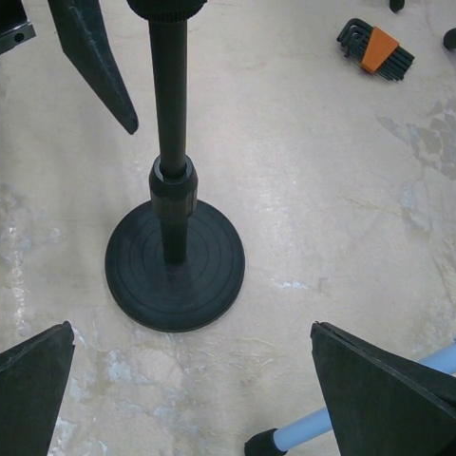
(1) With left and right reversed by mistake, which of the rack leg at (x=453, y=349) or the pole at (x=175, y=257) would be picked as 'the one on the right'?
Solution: the pole
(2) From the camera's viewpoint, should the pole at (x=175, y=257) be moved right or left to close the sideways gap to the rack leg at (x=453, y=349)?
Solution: right
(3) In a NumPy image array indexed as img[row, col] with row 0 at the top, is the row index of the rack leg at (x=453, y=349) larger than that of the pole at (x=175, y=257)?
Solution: yes
